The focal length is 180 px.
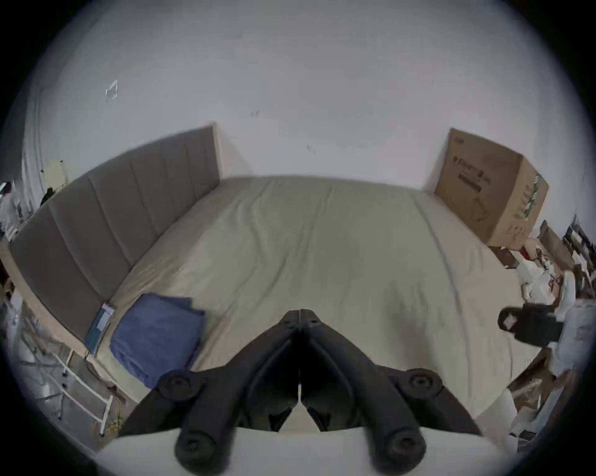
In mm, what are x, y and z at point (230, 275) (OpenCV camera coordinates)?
(-174, 93, 428)

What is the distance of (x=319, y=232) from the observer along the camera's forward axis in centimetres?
57.7

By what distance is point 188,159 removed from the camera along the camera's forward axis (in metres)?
0.678

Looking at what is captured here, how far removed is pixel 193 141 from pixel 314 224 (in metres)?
0.721

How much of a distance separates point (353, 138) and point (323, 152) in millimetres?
197

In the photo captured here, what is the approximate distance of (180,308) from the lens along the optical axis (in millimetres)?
336

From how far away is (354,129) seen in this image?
849 mm

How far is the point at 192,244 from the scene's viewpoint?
0.519 metres

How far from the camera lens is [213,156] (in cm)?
89.8

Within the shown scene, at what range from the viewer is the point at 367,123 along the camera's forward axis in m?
0.819

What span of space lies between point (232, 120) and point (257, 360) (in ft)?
3.804

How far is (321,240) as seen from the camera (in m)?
0.546

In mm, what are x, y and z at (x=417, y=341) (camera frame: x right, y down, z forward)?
(255, 218, 279)

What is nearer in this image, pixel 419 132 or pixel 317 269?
pixel 317 269

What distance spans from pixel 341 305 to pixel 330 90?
1020 millimetres

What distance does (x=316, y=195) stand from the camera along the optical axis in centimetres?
81.2

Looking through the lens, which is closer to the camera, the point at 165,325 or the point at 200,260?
the point at 165,325

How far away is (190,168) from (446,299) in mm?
1110

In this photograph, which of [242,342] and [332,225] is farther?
[332,225]

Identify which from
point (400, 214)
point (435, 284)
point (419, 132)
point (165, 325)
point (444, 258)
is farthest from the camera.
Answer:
point (419, 132)

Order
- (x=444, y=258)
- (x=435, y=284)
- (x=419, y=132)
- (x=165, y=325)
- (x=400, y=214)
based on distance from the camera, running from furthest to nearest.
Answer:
(x=419, y=132)
(x=400, y=214)
(x=444, y=258)
(x=435, y=284)
(x=165, y=325)

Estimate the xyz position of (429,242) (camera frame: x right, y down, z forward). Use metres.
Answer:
(0.491, 0.012, 0.544)

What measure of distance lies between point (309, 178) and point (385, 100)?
2.183ft
